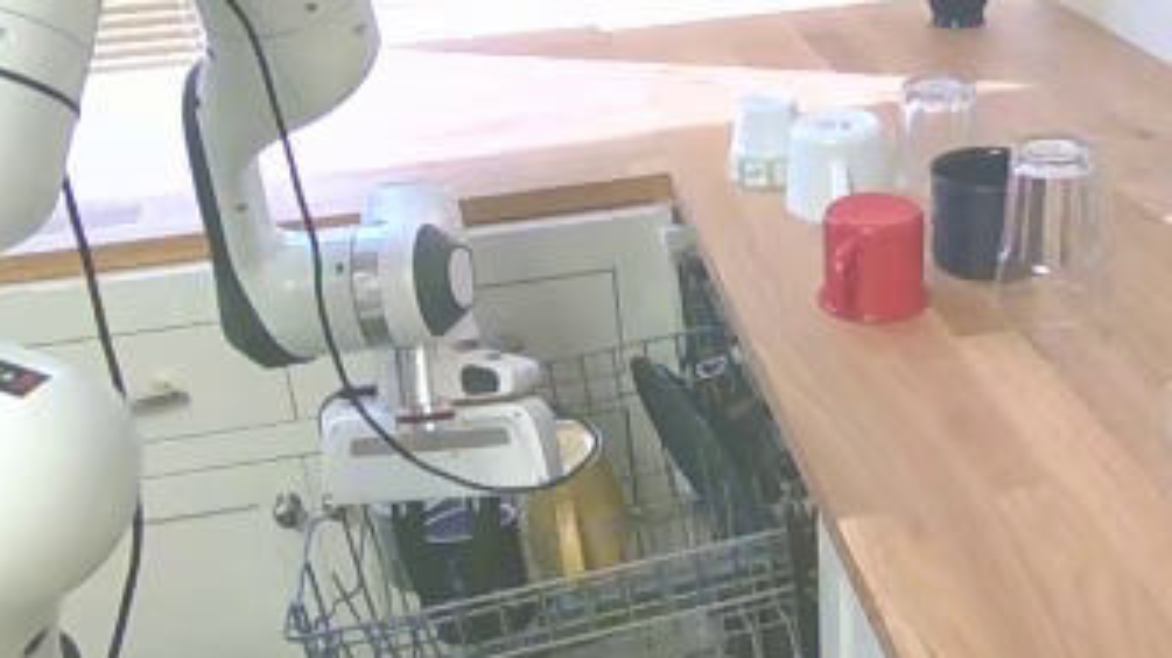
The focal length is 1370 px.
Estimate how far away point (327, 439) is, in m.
1.132
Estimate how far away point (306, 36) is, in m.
0.837
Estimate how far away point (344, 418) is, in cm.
112.8
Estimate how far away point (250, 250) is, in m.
0.973
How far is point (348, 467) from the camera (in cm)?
112.7
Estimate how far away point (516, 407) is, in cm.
108.0
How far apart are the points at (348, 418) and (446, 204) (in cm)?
19.5
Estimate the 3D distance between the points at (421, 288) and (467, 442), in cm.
16.6
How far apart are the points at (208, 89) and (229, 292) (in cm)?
17.3
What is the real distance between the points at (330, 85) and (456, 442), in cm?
35.5
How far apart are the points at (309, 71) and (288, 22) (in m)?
0.039
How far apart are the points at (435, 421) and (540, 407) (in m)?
0.084
